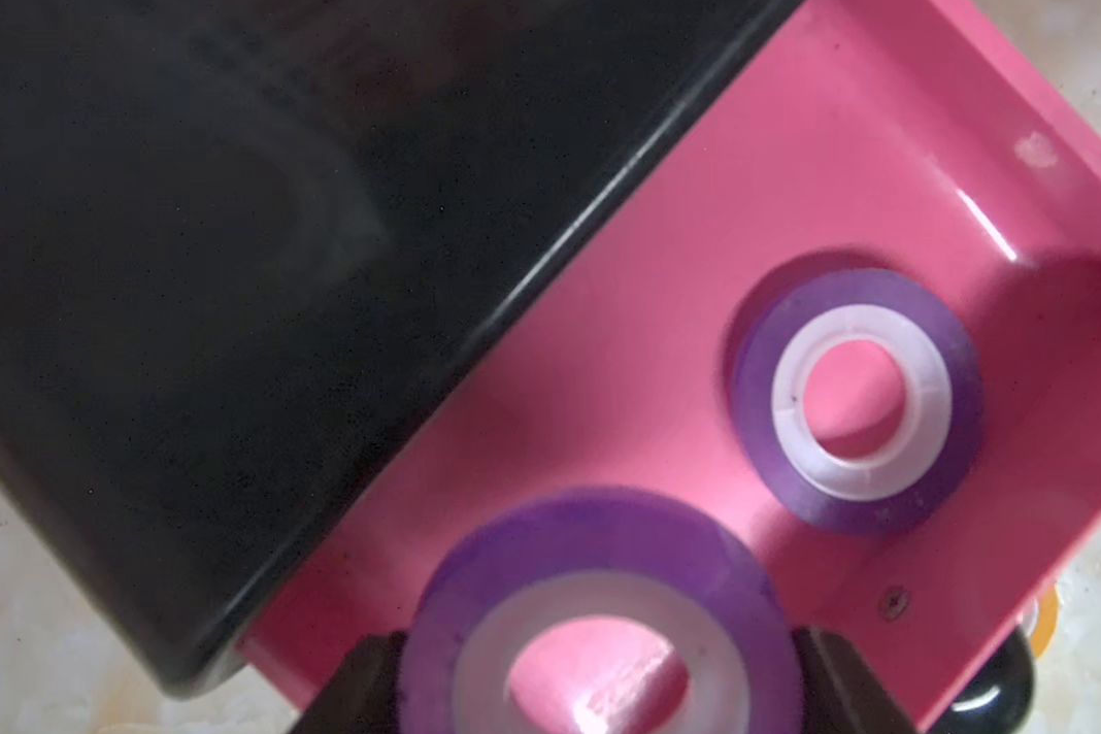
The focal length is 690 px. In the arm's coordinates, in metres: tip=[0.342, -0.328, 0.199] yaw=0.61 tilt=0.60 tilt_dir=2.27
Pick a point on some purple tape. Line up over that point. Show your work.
Purple tape: at (596, 529)
Going straight down, the gripper lands at: (592, 670)
Error right in the picture ≈ 0.002 m
Error up in the picture ≈ 0.020 m
Picture right, in the arm's axes = (cos(yaw), sin(yaw)) = (cos(0.61), sin(0.61)) = (0.820, 0.573)
Picture up, in the arm's axes = (-sin(yaw), cos(yaw)) = (-0.573, 0.820)
Move = error right · picture right + error up · picture up = 0.002 · (0.820, 0.573) + 0.020 · (-0.573, 0.820) = (-0.010, 0.018) m
Goal = tip + move = (0.342, -0.328) + (-0.010, 0.018) = (0.332, -0.310) m
Distance to move = √((-0.010)² + 0.018²) = 0.021 m
Already lined up (within 0.02 m)? 0.021 ≥ 0.02, so no
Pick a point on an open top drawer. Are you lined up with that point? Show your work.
Open top drawer: at (827, 147)
Going straight down, the gripper lands at: (592, 670)
Error right in the picture ≈ 0.050 m
Error up in the picture ≈ 0.084 m
Picture right, in the arm's axes = (cos(yaw), sin(yaw)) = (cos(0.61), sin(0.61)) = (0.820, 0.573)
Picture up, in the arm's axes = (-sin(yaw), cos(yaw)) = (-0.573, 0.820)
Move = error right · picture right + error up · picture up = 0.050 · (0.820, 0.573) + 0.084 · (-0.573, 0.820) = (-0.007, 0.098) m
Goal = tip + move = (0.342, -0.328) + (-0.007, 0.098) = (0.335, -0.230) m
Distance to move = √((-0.007)² + 0.098²) = 0.098 m
Lined up (within 0.02 m)? 0.098 ≥ 0.02, so no
